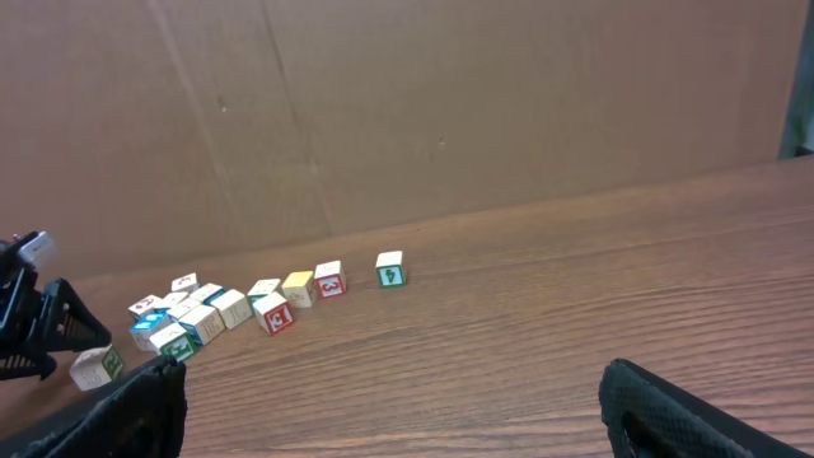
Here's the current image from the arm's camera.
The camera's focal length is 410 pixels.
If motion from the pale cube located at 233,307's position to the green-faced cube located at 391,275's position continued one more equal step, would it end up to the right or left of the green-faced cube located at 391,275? right
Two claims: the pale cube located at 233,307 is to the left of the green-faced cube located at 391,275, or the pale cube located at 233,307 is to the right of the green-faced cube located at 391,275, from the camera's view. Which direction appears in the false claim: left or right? right
